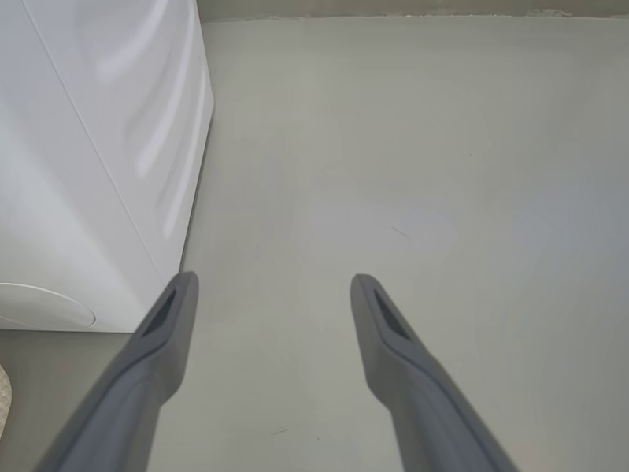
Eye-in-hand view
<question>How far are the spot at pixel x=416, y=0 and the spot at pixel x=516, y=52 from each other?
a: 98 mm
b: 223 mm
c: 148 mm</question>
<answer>b</answer>
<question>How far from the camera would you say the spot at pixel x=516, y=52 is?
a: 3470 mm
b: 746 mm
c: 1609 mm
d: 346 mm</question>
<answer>b</answer>
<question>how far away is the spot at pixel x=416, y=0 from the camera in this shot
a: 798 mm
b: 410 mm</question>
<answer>a</answer>
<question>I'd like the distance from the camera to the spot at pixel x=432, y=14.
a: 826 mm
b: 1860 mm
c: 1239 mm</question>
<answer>a</answer>
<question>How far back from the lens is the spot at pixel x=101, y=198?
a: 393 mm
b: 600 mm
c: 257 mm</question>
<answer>c</answer>
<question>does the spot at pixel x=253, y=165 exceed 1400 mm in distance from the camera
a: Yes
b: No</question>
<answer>b</answer>
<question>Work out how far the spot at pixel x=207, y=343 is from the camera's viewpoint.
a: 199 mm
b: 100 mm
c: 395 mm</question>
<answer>c</answer>
